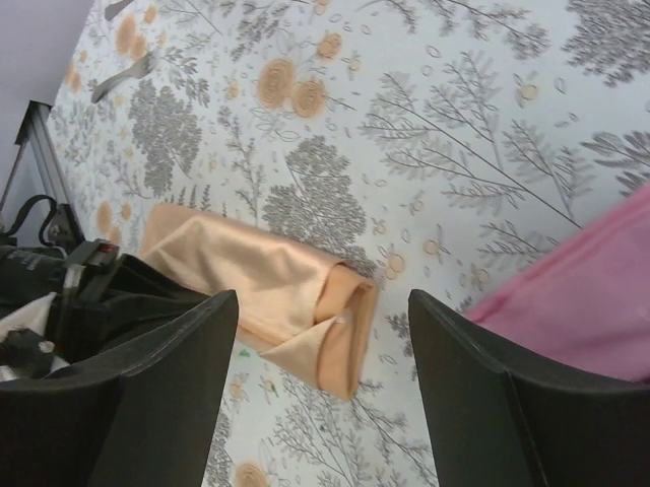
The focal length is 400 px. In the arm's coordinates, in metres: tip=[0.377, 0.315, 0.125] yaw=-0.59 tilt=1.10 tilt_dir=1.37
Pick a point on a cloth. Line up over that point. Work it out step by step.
Cloth: pixel (306, 306)
Going straight down, the gripper lands at: (432, 294)
Error right in the image ≈ -0.076 m
Error up in the image ≈ -0.009 m
Image right, in the arm's axes = (cos(yaw), sin(yaw)) = (cos(-0.59), sin(-0.59)) = (0.831, -0.556)
Image up, in the arm's axes = (-sin(yaw), cos(yaw)) = (0.556, 0.831)
Move = error right × image right + error up × image up = -0.076 × (0.831, -0.556) + (-0.009) × (0.556, 0.831) = (-0.068, 0.035) m
New position = tip + move = (0.377, 0.315) + (-0.068, 0.035) = (0.309, 0.350) m
Length of the move = √((-0.068)² + 0.035²) = 0.076 m
Lined up before moving (within 0.02 m)? 0.076 ≥ 0.02, so no
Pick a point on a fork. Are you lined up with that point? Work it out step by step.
Fork: pixel (143, 66)
Going straight down, the gripper lands at: (432, 294)
Error right in the image ≈ -0.324 m
Error up in the image ≈ 0.251 m
Image right, in the arm's axes = (cos(yaw), sin(yaw)) = (cos(-0.59), sin(-0.59)) = (0.831, -0.556)
Image up, in the arm's axes = (-sin(yaw), cos(yaw)) = (0.556, 0.831)
Move = error right × image right + error up × image up = -0.324 × (0.831, -0.556) + 0.251 × (0.556, 0.831) = (-0.130, 0.389) m
New position = tip + move = (0.377, 0.315) + (-0.130, 0.389) = (0.247, 0.704) m
Length of the move = √((-0.130)² + 0.389²) = 0.410 m
Lined up (within 0.02 m)? 0.410 ≥ 0.02, so no
